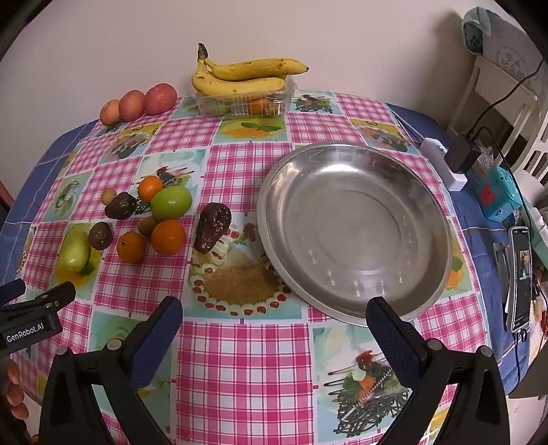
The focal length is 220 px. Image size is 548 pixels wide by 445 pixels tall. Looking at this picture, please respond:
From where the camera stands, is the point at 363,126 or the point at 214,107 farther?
the point at 363,126

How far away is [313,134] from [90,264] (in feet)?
1.252

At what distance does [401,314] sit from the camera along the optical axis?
15.7 centimetres

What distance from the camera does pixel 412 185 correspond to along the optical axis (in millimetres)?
251

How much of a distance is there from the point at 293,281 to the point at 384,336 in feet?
0.333

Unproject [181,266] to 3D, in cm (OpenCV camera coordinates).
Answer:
(-9.8, 4.6, 21.1)

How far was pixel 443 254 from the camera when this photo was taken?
0.192m

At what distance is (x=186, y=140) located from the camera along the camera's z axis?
12.68 inches

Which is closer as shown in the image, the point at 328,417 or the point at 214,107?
the point at 328,417

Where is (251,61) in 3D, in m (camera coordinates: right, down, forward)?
(-0.041, -0.300, 0.321)

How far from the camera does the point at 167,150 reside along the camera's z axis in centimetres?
31.0

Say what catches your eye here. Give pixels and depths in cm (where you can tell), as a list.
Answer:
- clear plastic punnet (217, 104)
- glossy checked tablecloth (245, 368): 15.6 cm

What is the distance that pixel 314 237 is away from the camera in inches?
9.14

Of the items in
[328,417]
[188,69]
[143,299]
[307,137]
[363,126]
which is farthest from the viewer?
[188,69]

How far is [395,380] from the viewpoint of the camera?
141 millimetres

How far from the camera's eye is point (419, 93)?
416mm

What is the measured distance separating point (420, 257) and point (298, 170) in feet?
0.609

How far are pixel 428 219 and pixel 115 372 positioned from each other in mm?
319
